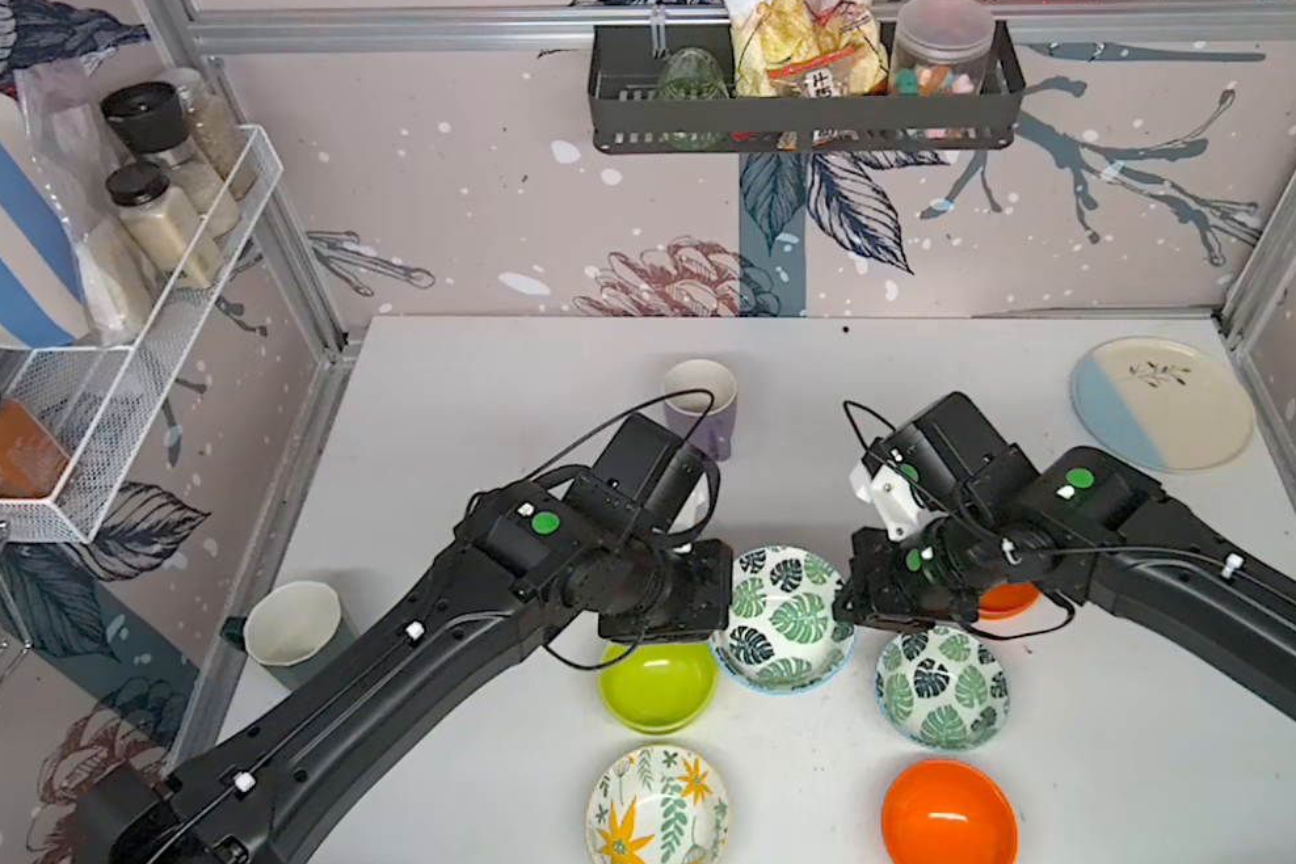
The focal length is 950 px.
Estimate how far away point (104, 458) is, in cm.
70.7
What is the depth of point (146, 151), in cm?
80.9
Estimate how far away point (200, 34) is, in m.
0.940
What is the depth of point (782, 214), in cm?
118.4
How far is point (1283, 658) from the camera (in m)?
0.474
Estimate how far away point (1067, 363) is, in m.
1.193
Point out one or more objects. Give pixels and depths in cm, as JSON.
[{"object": "green item in basket", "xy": [678, 81], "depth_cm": 93.4}, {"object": "white wire shelf rack", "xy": [85, 393], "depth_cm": 75.7}, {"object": "clear plastic container", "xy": [943, 38], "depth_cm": 83.0}]
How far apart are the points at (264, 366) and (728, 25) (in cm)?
69.4
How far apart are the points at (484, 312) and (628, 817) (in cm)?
68.1
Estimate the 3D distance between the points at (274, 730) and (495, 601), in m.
0.116
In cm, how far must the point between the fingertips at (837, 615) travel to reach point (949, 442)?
22.8
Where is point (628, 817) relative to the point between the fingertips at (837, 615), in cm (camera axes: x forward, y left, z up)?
6.3, 17.6, -19.1
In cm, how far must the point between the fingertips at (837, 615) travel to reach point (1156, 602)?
29.9
